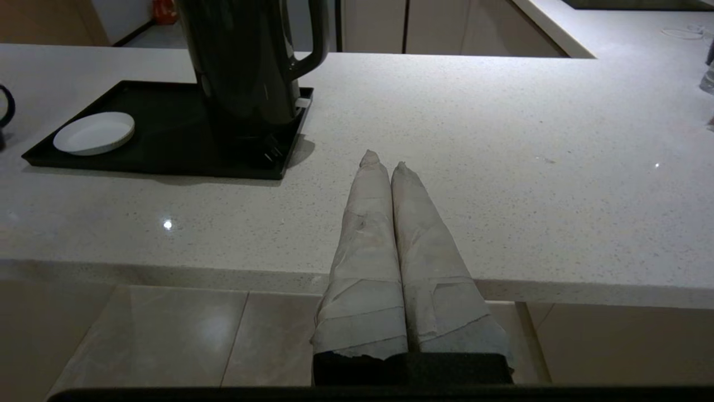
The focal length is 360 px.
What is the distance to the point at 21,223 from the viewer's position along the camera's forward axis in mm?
368

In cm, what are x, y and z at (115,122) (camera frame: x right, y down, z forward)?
(-34.1, -11.2, 49.5)

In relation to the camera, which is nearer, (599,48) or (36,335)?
(599,48)

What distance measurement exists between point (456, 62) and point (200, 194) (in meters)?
0.561

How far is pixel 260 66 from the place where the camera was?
0.444 metres

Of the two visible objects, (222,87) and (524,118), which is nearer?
(222,87)

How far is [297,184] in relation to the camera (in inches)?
17.17

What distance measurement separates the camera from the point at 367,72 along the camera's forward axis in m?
0.675

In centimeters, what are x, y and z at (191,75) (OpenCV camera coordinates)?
(-29.8, -22.8, 63.5)

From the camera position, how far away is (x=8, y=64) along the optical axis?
63.1 centimetres

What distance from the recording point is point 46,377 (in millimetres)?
1018

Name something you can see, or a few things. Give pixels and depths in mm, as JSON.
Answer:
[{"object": "tray", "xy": [168, 146], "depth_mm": 477}]

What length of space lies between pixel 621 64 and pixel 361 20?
4.179ft

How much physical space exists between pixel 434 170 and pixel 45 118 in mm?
562

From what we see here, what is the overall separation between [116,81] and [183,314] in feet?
2.808

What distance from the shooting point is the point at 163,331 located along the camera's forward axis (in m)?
1.153

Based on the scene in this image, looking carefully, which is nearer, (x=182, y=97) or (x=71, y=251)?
(x=71, y=251)

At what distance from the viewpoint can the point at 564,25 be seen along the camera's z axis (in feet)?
2.936
